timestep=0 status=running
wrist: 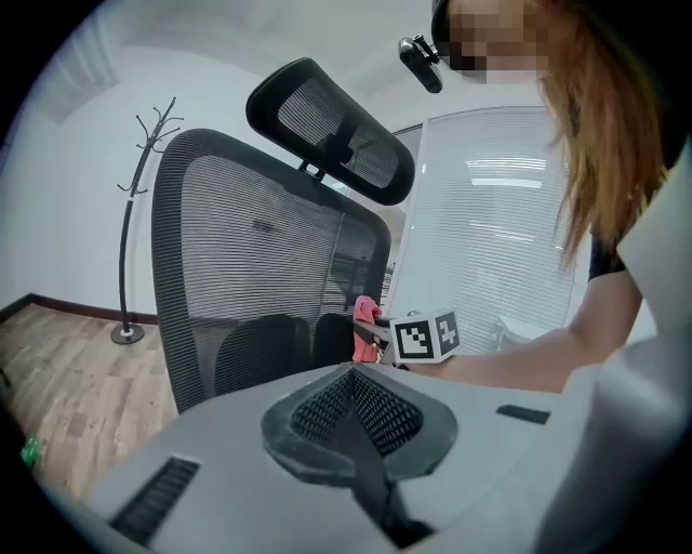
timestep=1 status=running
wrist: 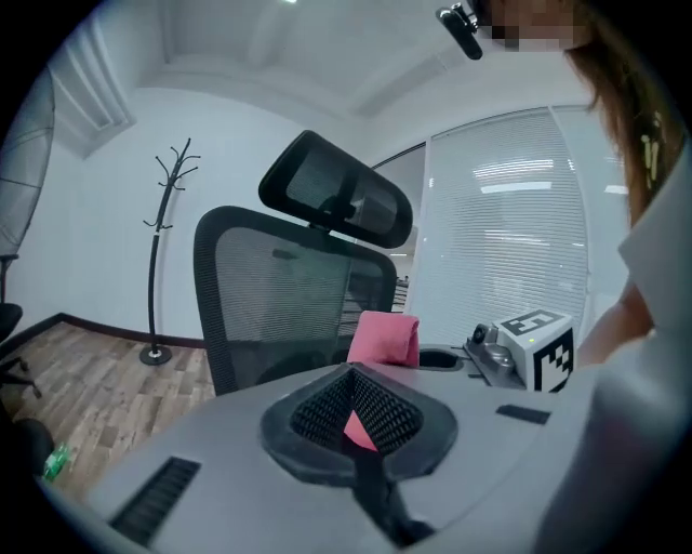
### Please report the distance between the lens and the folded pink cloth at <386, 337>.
About 6 inches.

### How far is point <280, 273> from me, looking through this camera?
About 13 inches.

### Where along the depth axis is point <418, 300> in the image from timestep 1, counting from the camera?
About 46 inches.

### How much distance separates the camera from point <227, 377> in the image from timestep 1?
About 9 inches.

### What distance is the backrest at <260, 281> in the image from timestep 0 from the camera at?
About 9 inches.

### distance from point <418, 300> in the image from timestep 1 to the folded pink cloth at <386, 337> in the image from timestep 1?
About 45 inches.

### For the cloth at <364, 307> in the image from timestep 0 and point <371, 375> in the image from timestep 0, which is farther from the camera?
The cloth at <364, 307> in the image from timestep 0.

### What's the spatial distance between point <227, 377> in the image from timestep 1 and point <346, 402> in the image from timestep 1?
About 10 inches.

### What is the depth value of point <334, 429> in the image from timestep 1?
About 3 inches.

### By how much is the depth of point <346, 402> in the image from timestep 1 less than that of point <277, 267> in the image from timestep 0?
7 inches.

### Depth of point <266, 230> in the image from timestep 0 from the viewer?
About 10 inches.

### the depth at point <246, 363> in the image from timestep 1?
About 10 inches.

